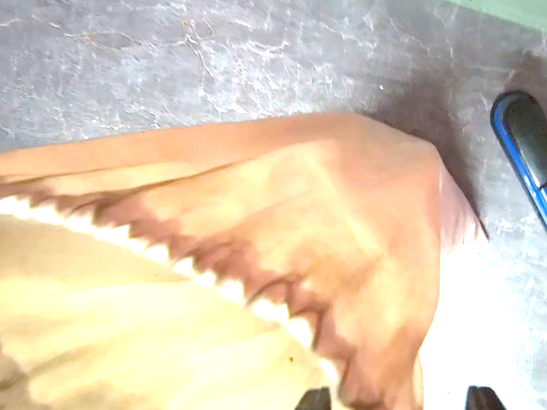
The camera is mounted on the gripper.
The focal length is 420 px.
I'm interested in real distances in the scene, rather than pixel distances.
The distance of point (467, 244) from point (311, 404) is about 287 mm.
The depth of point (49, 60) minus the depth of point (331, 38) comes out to 157 mm.
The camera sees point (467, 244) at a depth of 333 mm.
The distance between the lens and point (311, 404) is 91 mm.
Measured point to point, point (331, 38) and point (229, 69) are 109 mm apart.
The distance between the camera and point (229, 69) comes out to 436 mm.
